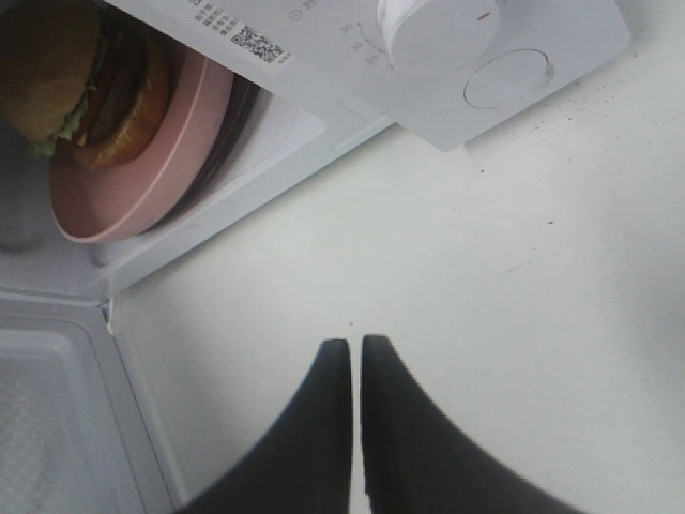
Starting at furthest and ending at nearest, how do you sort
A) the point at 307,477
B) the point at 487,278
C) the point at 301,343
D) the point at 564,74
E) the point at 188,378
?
the point at 188,378 > the point at 301,343 > the point at 487,278 > the point at 564,74 > the point at 307,477

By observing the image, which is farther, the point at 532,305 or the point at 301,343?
the point at 301,343

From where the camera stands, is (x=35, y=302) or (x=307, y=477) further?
(x=35, y=302)

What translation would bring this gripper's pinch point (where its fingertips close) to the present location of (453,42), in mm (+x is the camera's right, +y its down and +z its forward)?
(34, -93, 50)

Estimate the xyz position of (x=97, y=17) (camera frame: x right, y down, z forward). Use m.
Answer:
(-0.152, -0.136, 0.334)

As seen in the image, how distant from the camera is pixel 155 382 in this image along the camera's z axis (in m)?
0.382

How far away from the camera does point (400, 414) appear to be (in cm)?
8.5

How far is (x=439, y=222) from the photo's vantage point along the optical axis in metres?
0.281

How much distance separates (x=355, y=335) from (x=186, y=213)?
0.137m

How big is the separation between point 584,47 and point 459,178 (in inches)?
3.60

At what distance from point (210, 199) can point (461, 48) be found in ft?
0.667

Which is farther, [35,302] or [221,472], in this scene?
[35,302]

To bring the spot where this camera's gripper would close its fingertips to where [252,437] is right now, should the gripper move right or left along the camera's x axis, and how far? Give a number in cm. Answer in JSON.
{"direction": "left", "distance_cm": 5.4}

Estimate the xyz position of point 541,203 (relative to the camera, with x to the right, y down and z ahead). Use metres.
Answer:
(0.093, -0.016, 0.252)

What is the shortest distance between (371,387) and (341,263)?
21.7 centimetres

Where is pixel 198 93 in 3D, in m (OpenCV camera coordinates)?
(-0.080, -0.080, 0.298)

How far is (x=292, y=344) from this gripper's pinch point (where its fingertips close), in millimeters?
202

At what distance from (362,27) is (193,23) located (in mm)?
55

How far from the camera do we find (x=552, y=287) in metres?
0.239

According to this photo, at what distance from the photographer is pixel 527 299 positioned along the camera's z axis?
244mm

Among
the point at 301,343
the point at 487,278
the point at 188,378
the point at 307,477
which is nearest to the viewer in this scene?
the point at 307,477

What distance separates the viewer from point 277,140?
0.302 m

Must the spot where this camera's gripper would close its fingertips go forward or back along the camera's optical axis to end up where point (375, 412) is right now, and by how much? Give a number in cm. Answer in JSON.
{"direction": "back", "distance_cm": 3.3}

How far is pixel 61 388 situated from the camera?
363mm

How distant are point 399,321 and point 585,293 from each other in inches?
3.58

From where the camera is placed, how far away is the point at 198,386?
13.98 inches

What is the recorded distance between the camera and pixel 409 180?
29.8 cm
